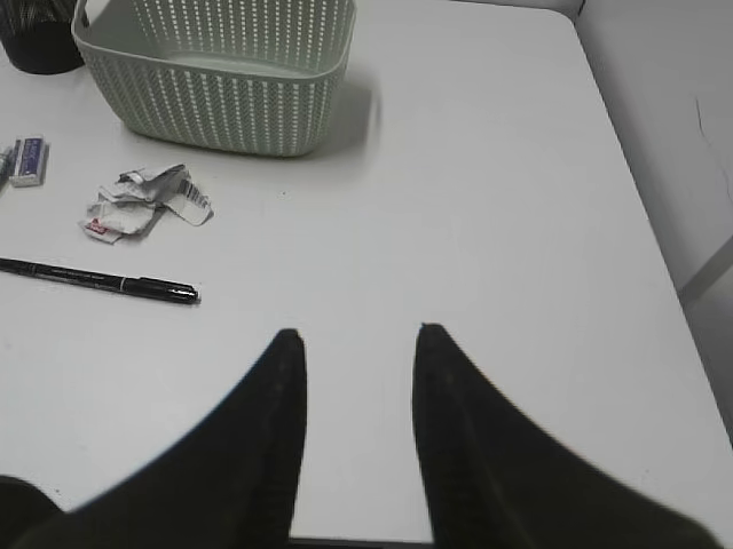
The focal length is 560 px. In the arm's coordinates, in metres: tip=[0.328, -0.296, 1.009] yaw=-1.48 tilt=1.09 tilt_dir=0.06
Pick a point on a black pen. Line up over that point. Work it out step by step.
Black pen: at (96, 280)
Going straight down, the gripper lands: below the image
Offset right in the image: about -0.161 m
Offset up in the image: about 0.166 m
Image right, in the arm's axes = (cos(yaw), sin(yaw)) = (cos(-1.48), sin(-1.48)) = (0.091, -0.996)
Image up, in the arm's axes = (-sin(yaw), cos(yaw)) = (0.996, 0.091)
Move = offset right * image right + offset up * image up = -0.161 * (0.091, -0.996) + 0.166 * (0.996, 0.091) = (0.151, 0.175) m
Goal = tip + move = (0.328, -0.296) + (0.151, 0.175) = (0.479, -0.121) m
Length of the move = sqrt(0.151^2 + 0.175^2) = 0.231 m
Lined up already (within 0.02 m)? 0.231 >= 0.02, so no
